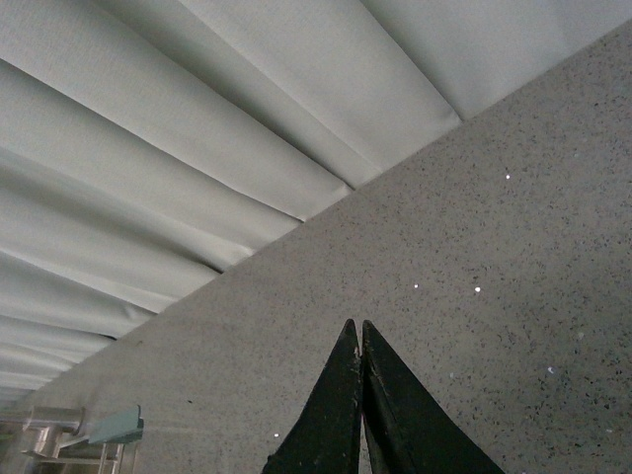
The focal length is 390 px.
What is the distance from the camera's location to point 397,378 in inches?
2.99

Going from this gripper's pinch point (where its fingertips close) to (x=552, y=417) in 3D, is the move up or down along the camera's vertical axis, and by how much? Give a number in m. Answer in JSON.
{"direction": "down", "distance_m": 0.087}

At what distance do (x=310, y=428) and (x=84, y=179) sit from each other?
0.417 m

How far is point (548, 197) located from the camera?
0.296 m

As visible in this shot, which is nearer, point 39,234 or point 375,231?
point 375,231

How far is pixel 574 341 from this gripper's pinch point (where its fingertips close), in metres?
0.220

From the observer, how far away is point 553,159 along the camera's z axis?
30.5 centimetres

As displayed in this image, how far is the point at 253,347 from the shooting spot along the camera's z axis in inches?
18.84

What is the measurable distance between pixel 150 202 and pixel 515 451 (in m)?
0.408

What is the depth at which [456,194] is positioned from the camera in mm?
355

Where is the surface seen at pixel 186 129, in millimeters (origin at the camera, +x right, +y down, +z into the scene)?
(-116, -99, 347)

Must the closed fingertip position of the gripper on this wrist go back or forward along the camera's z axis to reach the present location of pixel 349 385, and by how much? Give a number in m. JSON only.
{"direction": "back", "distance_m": 0.026}

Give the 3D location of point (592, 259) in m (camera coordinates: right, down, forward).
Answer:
(0.184, 0.012, 0.260)

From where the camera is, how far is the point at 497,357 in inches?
10.96

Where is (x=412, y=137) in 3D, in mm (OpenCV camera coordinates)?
(96, -104, 393)

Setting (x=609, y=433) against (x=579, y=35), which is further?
(x=579, y=35)

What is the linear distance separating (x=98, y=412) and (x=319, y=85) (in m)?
0.728

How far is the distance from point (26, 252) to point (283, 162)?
356 millimetres

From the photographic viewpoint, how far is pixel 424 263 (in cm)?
35.3

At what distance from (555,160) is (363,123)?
16.3cm

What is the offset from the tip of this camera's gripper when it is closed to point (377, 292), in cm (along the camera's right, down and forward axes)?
(5.1, 2.7, 27.7)

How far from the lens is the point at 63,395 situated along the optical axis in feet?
2.933

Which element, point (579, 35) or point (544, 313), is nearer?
point (544, 313)

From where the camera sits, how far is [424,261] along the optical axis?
35.3 cm

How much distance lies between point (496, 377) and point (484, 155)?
19.1cm

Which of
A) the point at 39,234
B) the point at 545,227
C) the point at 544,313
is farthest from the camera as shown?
the point at 39,234

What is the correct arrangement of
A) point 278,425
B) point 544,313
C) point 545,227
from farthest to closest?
1. point 278,425
2. point 545,227
3. point 544,313
